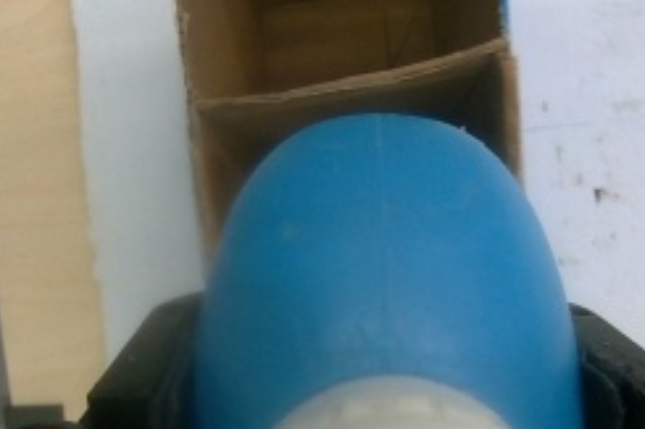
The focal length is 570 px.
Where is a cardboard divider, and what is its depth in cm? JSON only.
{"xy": [346, 90], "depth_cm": 17.0}
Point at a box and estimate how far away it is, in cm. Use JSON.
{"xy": [206, 138], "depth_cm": 18.0}
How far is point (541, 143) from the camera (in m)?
0.323
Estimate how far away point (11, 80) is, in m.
0.367
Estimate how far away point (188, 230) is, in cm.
35.4
